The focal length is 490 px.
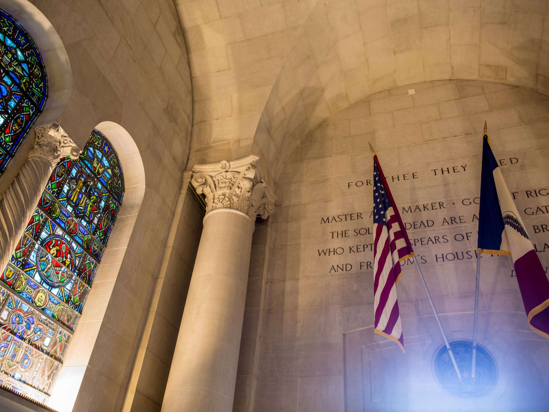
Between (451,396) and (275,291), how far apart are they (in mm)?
3686

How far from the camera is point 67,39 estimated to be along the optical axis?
23.7 feet

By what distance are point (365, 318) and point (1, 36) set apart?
712cm

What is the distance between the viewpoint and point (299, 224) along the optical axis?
1045 centimetres

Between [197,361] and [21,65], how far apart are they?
4.98m

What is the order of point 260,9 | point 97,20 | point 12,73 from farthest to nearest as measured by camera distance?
point 260,9
point 97,20
point 12,73

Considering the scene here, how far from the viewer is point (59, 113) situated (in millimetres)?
6856

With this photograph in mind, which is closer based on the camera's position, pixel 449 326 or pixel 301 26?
pixel 449 326

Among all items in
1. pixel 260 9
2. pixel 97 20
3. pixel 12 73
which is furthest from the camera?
pixel 260 9

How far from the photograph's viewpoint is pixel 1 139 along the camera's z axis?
6248 mm

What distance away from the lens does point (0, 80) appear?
254 inches

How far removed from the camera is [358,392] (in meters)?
7.77

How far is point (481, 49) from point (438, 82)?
3.99 feet

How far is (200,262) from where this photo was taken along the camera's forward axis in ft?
28.5

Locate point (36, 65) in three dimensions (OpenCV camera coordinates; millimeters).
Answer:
(-3459, -2044, 7103)

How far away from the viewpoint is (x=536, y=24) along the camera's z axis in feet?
33.1

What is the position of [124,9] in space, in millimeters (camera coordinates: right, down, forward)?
(-2665, -3477, 8653)

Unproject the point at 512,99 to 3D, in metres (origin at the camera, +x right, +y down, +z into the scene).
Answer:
(5.42, -2.43, 10.99)

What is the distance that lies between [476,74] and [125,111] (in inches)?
323

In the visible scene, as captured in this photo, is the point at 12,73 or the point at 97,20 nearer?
the point at 12,73

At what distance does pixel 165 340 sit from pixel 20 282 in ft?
9.32

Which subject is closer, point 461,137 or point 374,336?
point 374,336

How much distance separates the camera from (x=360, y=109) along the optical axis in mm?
12119
